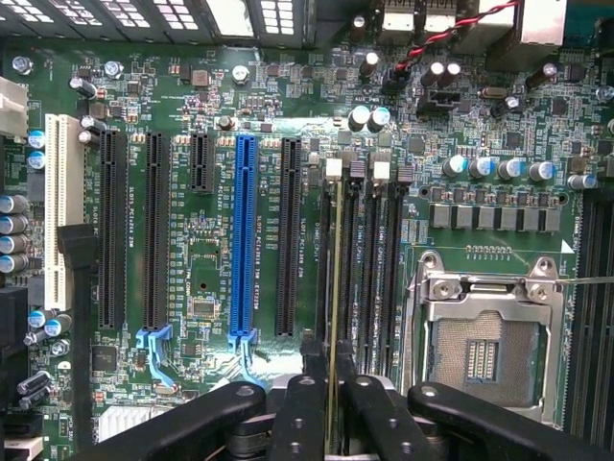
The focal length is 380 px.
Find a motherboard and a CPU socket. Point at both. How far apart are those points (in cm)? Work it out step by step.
Motherboard: at (201, 240), depth ≈ 17.9 cm
CPU socket: at (484, 355), depth ≈ 18.1 cm
Difference in the image plane ≈ 14.7 cm
Depth difference = 18.1 − 17.9 = 0.2 cm
Straight-line distance = √(difference in the image plane² + depth difference²) = √(14.7² + 0.2²) = 14.7 cm
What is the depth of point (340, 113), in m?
0.18
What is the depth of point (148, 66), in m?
0.17
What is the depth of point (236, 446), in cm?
9.2
